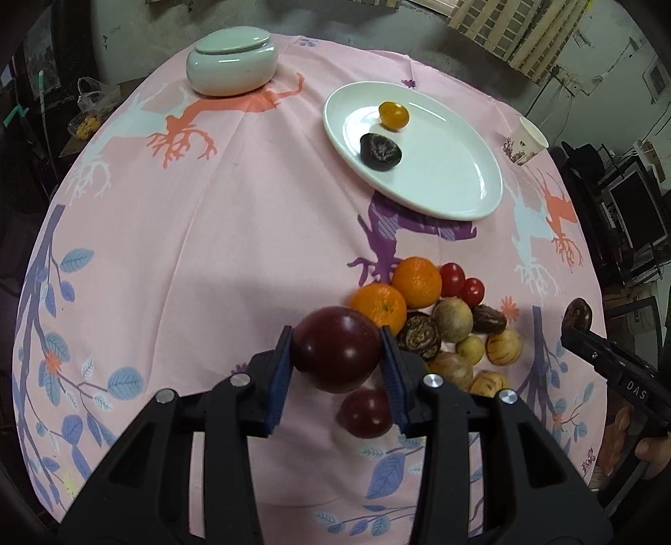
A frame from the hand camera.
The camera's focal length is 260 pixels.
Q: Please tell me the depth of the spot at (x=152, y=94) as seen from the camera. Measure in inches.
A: 9.8 in
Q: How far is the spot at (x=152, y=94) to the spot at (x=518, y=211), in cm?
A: 59.3 cm
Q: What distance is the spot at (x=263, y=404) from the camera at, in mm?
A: 68 mm
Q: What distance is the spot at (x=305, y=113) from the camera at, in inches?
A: 11.4 in
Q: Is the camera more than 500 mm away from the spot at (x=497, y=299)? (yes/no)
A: No
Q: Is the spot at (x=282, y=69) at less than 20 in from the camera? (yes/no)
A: Yes
